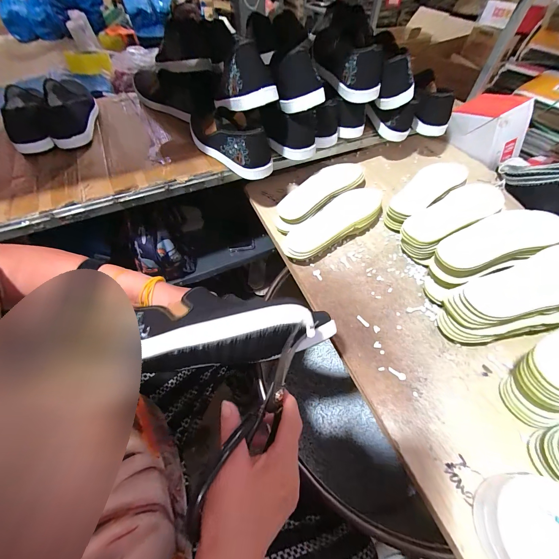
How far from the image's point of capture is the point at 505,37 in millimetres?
597

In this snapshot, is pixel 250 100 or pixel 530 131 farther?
pixel 530 131

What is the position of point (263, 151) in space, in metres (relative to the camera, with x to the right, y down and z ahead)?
(-0.034, -0.272, 0.555)

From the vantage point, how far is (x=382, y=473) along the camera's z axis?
0.674m

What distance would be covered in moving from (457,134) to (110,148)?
883 millimetres

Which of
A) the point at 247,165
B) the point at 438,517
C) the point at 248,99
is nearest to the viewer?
the point at 438,517

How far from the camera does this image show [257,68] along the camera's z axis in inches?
20.94

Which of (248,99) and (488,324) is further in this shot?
(248,99)

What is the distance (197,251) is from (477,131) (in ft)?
2.691

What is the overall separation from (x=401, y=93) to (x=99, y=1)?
4.446 feet

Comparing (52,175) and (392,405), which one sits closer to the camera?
(392,405)

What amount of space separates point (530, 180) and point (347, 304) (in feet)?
1.617

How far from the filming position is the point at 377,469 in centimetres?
68.1

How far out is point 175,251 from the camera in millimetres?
644

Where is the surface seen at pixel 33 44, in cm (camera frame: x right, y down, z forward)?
(-107.9, -103.4, 115.0)

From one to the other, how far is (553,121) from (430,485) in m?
1.276

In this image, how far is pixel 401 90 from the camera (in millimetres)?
557

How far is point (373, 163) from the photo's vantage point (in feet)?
2.328

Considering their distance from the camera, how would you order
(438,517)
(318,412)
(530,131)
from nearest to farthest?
1. (438,517)
2. (318,412)
3. (530,131)

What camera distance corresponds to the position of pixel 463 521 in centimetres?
29.4

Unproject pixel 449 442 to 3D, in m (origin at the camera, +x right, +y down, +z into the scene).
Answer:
(0.220, 0.211, 0.339)

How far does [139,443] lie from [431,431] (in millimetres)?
349

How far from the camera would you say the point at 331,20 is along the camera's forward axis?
675 mm
